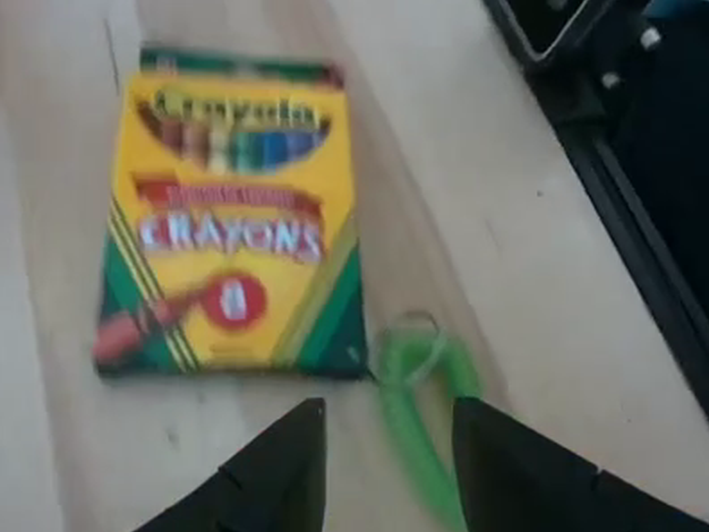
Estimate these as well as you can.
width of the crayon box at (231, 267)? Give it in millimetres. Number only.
69
